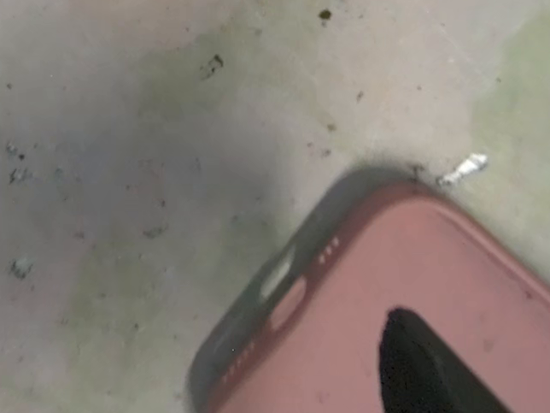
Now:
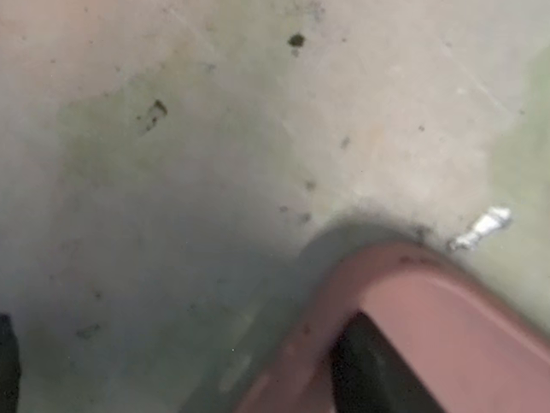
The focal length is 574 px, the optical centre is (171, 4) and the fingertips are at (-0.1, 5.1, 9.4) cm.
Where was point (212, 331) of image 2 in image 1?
[249, 238]
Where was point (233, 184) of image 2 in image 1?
[271, 123]
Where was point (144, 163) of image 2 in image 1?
[204, 103]
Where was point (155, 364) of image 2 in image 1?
[203, 261]
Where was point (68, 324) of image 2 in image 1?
[138, 225]
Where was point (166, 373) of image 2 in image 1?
[212, 269]
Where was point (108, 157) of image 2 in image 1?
[176, 97]
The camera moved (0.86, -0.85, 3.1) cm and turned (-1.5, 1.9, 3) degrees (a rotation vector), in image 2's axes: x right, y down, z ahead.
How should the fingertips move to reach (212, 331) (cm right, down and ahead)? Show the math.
In image 1: (249, 238)
Lens distortion: small
Corrected for the turn = (249, 238) rotated by (1.5, -1.9, -3) degrees = (241, 216)
Shift in y = 216 − 331 = -115 px
Pixels from centre = 216 − 4 = 212 px
Depth = (focal length × move down − pixels from centre × move ahead) ÷ shift = (574 × (-0.85) − 212 × 3.1) ÷ (-115) = (-487.9 − 657.2) ÷ (-115) = -1145.1 ÷ (-115) = 10.0 cm
Right of the camera ≈ 0.7 cm
Down from the camera ≈ 5.2 cm
Offset = (right, down, depth) − fingertips = (0.7, 5.2, 10.0) − (-0.1, 5.1, 9.4) = (0.8, 0.1, 0.6) cm
If I closed now, would that point be between the fingertips? yes
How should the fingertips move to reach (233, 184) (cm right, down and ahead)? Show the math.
In image 1: (271, 123)
Lens distortion: small
Corrected for the turn = (271, 123) rotated by (1.5, -1.9, -3) degrees = (257, 102)
Shift in y = 102 − 184 = -82 px
Pixels from centre = 102 − 4 = 98 px
Depth = (focal length × move down − pixels from centre × move ahead) ÷ shift = (574 × (-0.85) − 98 × 3.1) ÷ (-82) = (-487.9 − 303.8) ÷ (-82) = -791.7 ÷ (-82) = 9.7 cm
Right of the camera ≈ 1.0 cm
Down from the camera ≈ 2.8 cm
Offset = (right, down, depth) − fingertips = (1.0, 2.8, 9.7) − (-0.1, 5.1, 9.4) = (1.1, -2.3, 0.3) cm
If I closed now, would that point be between the fingertips? no
